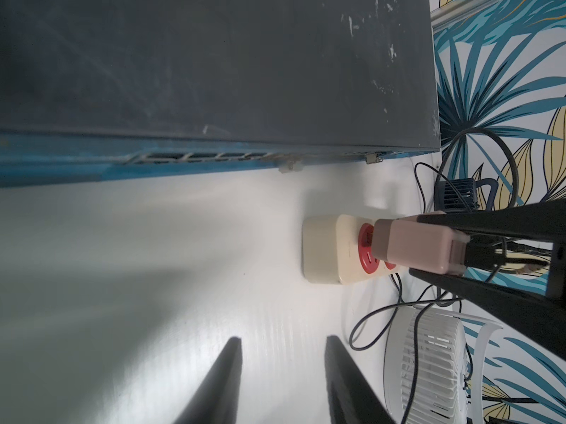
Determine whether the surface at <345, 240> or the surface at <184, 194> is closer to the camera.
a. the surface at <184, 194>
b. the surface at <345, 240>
a.
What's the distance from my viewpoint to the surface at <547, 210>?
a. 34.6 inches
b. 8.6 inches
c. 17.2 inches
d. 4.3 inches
d.
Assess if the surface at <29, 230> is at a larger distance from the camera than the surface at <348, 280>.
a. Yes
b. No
b.
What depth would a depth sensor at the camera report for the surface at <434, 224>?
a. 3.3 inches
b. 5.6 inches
b.
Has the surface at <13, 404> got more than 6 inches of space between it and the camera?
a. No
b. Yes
a.
